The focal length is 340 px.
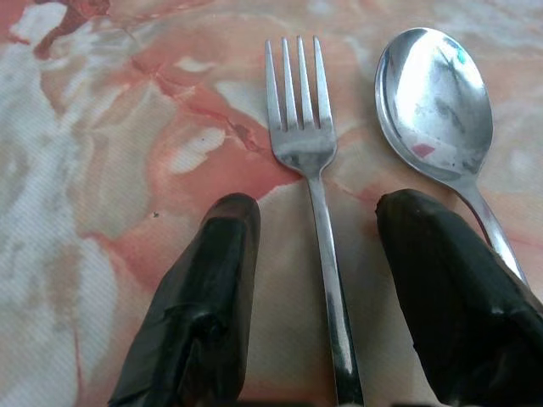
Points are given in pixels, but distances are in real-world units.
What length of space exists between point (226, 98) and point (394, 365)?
4.31 inches

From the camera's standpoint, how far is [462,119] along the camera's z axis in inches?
4.65

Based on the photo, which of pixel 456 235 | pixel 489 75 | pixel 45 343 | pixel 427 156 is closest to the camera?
pixel 456 235

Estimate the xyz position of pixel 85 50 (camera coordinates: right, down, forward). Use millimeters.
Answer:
(-83, -68, 152)

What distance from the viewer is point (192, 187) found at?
0.12 meters

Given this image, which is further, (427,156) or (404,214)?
(427,156)

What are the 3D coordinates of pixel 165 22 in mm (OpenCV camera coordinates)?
(-50, -84, 160)

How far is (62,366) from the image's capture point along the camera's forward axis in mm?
94

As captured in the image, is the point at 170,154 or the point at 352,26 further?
the point at 352,26

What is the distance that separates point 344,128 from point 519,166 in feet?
0.21

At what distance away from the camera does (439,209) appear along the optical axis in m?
0.08

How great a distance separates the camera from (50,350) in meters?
0.10

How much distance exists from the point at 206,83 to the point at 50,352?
0.11m

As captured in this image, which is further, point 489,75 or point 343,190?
point 489,75

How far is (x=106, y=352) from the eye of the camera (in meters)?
0.10

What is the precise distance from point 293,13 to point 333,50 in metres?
0.03

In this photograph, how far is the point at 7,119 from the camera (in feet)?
0.44

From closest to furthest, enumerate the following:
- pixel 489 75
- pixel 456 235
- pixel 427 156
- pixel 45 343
pixel 456 235, pixel 45 343, pixel 427 156, pixel 489 75

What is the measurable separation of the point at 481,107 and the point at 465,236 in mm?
71

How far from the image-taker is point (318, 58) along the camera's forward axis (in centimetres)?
14.1

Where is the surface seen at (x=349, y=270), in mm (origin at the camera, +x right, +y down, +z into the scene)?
(24, 21, 104)

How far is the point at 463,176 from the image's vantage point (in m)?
0.12
